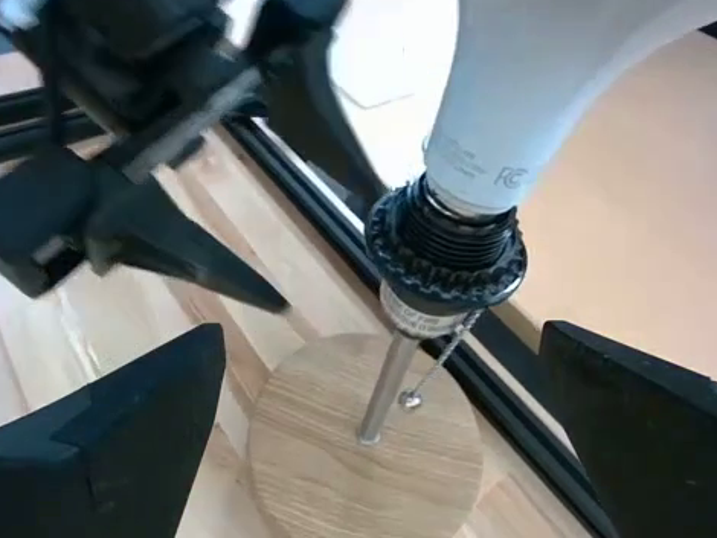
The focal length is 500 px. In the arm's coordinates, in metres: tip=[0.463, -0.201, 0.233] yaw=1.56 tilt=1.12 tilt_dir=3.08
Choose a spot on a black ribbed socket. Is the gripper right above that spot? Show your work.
Black ribbed socket: at (447, 262)
Spot straight below the gripper: below the image
Offset right in the image ~ 0.019 m
Offset up in the image ~ 0.039 m
Image right, in the arm's axes = (cos(yaw), sin(yaw)) = (cos(1.56), sin(1.56)) = (0.011, 1.000)
Image up, in the arm's axes = (-sin(yaw), cos(yaw)) = (-1.000, 0.011)
Move = offset right * image right + offset up * image up = 0.019 * (0.011, 1.000) + 0.039 * (-1.000, 0.011) = (-0.039, 0.019) m
Target = tip + move = (0.463, -0.201) + (-0.039, 0.019) = (0.424, -0.182) m
Distance to move = sqrt((-0.039)**2 + 0.019**2) = 0.043 m
Lined up (within 0.02 m)? 0.043 >= 0.02, so no
